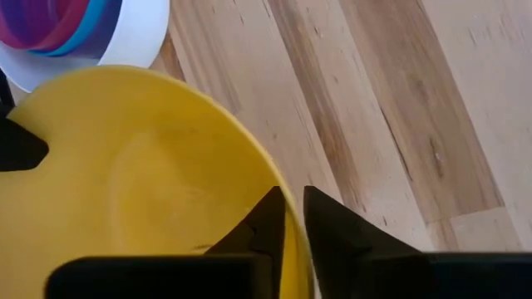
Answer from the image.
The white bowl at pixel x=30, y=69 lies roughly 239 millimetres from the fingertips.
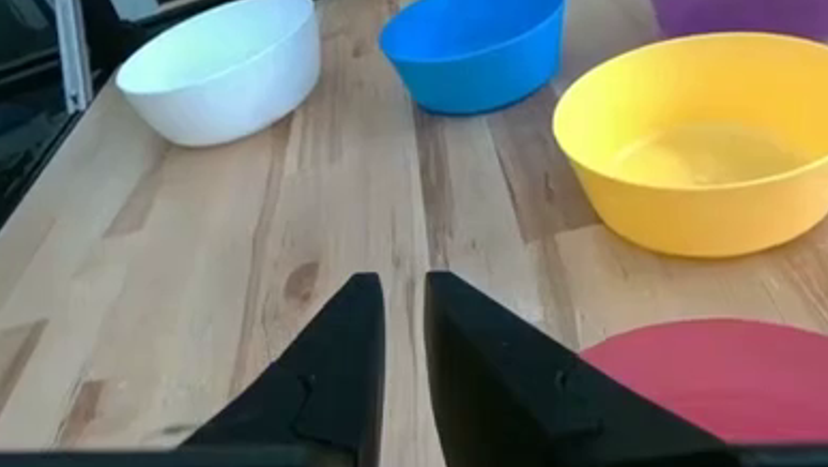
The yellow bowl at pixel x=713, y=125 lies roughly 288 millimetres from the fingertips.
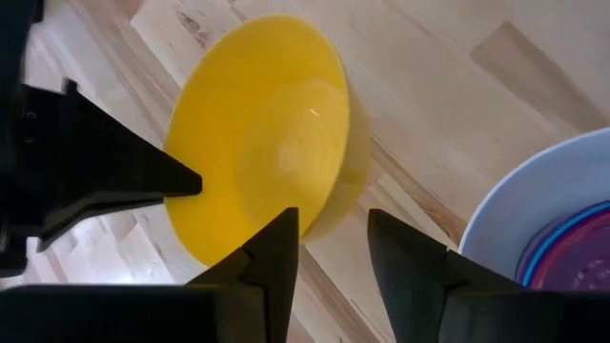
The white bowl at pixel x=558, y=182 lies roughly 133 millimetres from the fingertips.
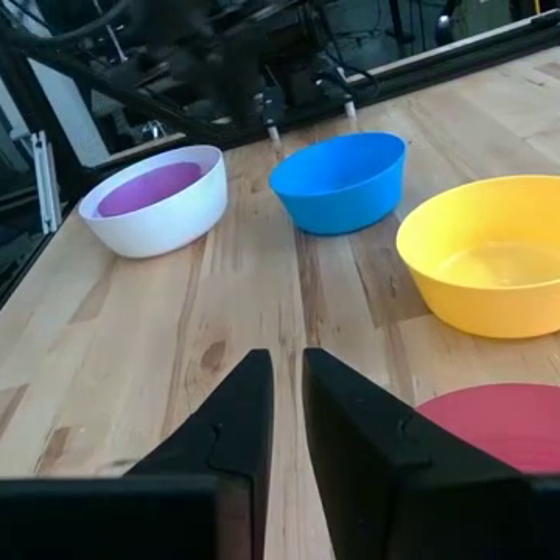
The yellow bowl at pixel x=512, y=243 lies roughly 288 millimetres from the fingertips.
